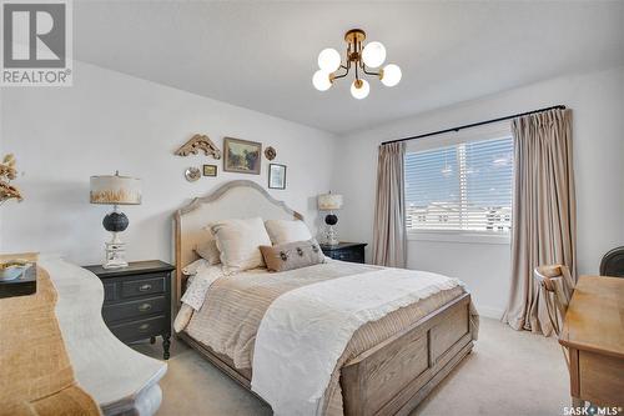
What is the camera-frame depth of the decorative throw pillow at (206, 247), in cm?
291.5
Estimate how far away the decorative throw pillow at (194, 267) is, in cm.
286.5
